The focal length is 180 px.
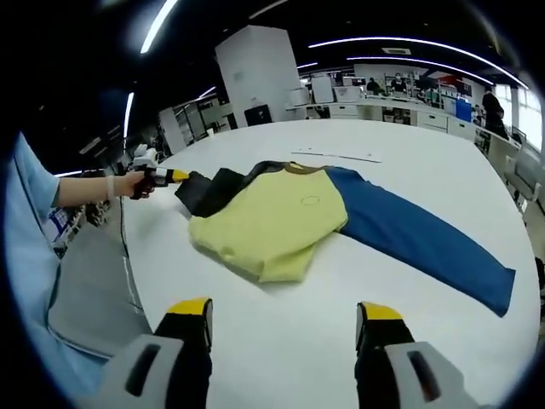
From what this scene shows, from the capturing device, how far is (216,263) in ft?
0.820

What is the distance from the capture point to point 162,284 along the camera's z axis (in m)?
0.234

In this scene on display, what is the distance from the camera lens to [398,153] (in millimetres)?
415

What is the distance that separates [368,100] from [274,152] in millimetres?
2259

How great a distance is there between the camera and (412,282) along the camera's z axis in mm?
156

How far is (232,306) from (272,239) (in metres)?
0.104

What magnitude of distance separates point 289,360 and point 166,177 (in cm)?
48.0

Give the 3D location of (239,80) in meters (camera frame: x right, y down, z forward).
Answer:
(-0.700, -2.301, 2.319)

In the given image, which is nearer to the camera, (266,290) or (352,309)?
(352,309)

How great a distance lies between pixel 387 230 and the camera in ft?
0.731

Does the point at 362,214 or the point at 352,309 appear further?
the point at 362,214

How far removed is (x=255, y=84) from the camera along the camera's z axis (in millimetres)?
2276

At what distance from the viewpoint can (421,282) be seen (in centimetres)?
15.1

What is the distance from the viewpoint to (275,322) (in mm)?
166

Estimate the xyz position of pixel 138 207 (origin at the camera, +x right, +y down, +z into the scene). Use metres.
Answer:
(-0.583, -0.040, 0.562)

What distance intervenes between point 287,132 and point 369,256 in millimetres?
798

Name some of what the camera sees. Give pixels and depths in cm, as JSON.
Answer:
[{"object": "desk", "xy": [409, 162], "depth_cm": 36.6}]

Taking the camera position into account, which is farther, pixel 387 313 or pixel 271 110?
pixel 271 110
